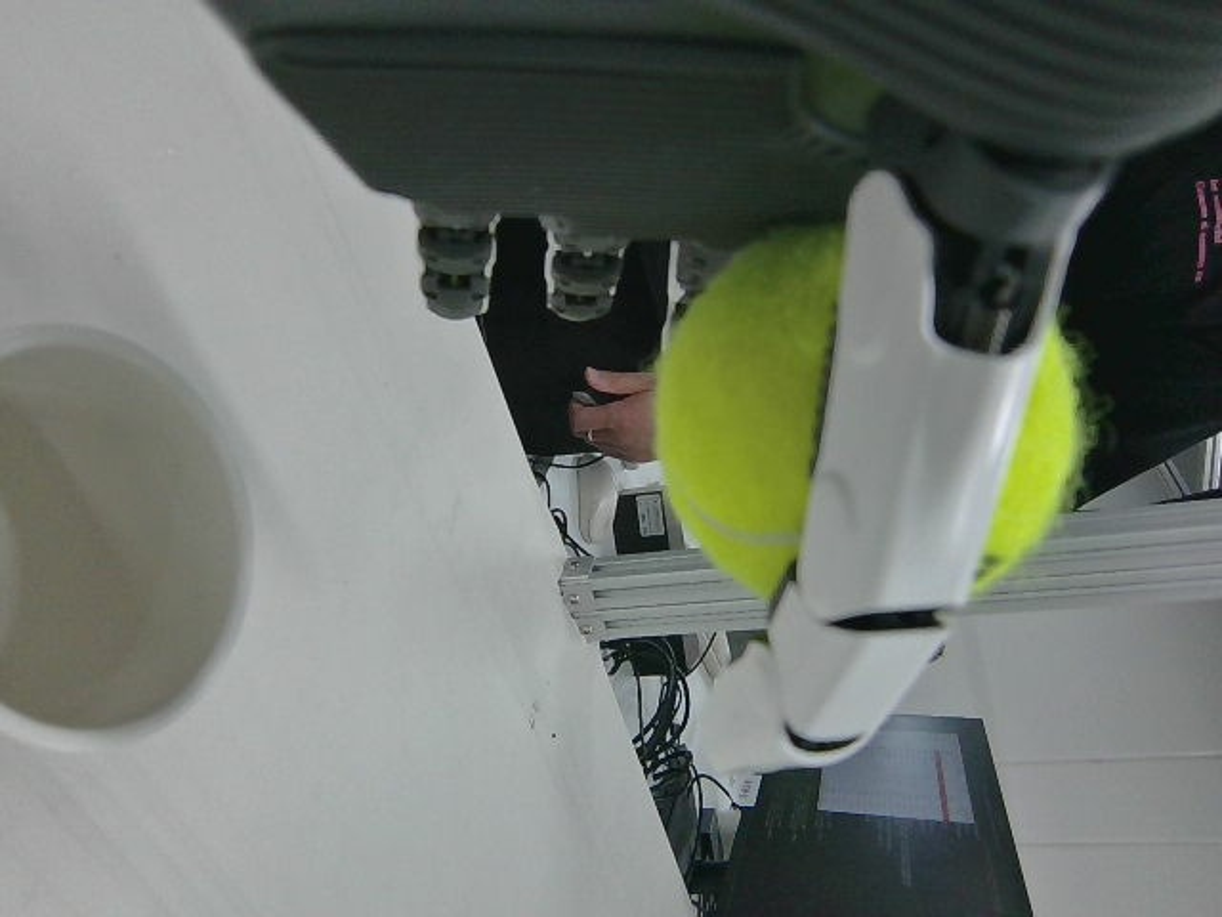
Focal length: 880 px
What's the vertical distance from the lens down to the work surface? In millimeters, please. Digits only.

261

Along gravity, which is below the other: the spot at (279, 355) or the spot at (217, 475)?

spot at (279, 355)

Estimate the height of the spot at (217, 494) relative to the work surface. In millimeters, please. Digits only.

87

